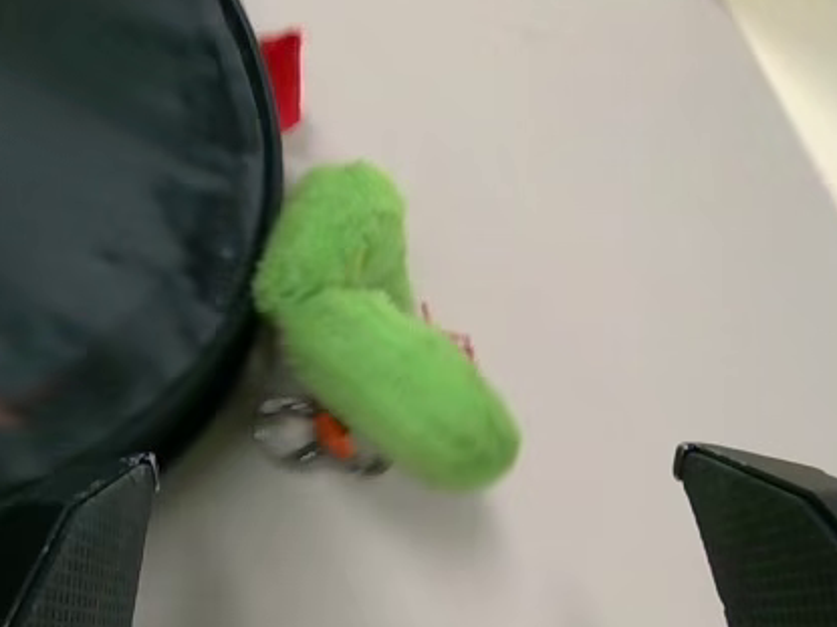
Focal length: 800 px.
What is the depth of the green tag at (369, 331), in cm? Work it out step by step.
Real size ≈ 6.9 cm
Edge pixels: (295, 184), (448, 488)
Apparent size = sqrt((448 - 295)^2 + (488 - 184)^2) = 340 px
Depth = focal length * real size / apparent size = 800 * 6.9 / 340 = 16.2 cm
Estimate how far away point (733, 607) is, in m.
0.092
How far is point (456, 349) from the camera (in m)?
0.156
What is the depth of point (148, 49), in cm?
16.6
